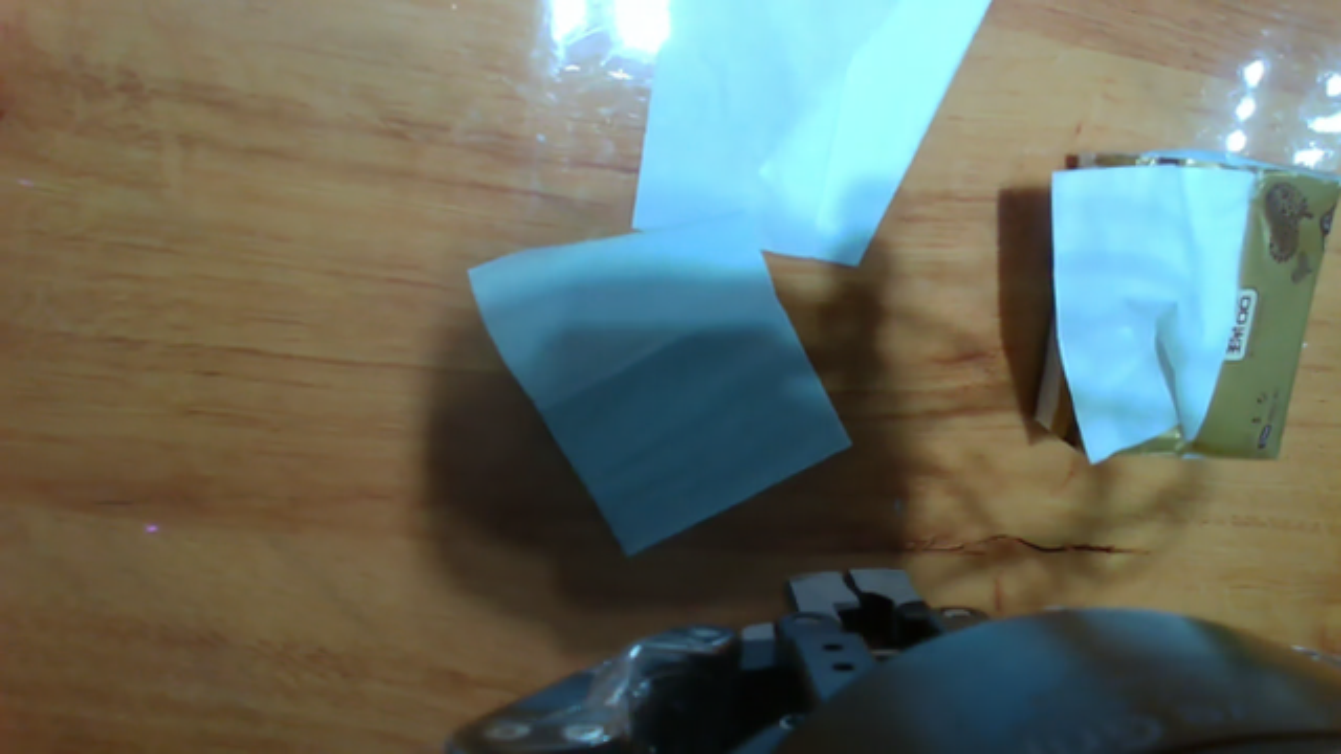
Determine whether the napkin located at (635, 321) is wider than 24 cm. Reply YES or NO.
NO
